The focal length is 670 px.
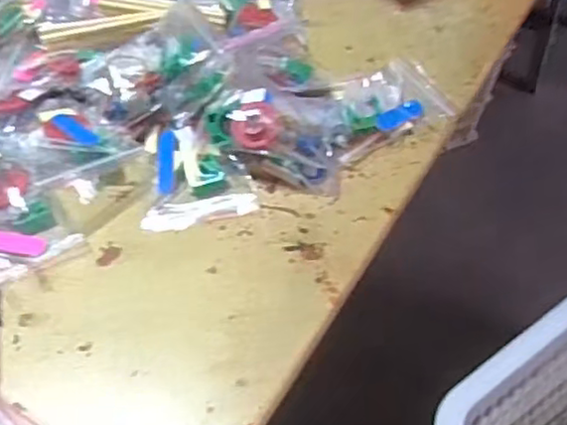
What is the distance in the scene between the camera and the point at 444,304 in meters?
2.04

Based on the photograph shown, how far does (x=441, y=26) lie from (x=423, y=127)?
134mm

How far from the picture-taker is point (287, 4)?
60.0cm

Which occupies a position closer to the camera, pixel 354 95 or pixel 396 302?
pixel 354 95

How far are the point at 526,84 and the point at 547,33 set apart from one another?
0.13 m

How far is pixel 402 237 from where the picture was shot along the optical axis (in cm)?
208.0

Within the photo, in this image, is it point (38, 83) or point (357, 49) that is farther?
point (357, 49)

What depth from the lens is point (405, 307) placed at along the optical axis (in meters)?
2.06

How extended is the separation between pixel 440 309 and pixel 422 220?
28.9 centimetres

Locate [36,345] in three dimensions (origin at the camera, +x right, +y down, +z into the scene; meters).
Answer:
(-0.146, 0.079, 0.394)

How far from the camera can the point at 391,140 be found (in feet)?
1.60

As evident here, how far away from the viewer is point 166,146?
48.3 cm

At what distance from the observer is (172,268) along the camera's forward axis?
42.7 centimetres

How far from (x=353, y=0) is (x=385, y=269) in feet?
4.96

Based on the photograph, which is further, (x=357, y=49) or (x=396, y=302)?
(x=396, y=302)

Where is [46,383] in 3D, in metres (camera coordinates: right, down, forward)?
(-0.134, 0.097, 0.374)

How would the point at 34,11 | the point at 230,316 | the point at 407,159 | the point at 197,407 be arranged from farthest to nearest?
1. the point at 34,11
2. the point at 407,159
3. the point at 230,316
4. the point at 197,407

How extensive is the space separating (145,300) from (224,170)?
0.364 ft

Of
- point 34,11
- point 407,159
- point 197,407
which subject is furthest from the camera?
point 34,11

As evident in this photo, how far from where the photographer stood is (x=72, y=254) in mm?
439

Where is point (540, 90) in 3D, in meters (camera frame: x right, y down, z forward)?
(1.024, -0.482, 2.692)

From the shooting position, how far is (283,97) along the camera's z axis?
1.550 ft

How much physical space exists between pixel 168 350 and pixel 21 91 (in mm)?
241
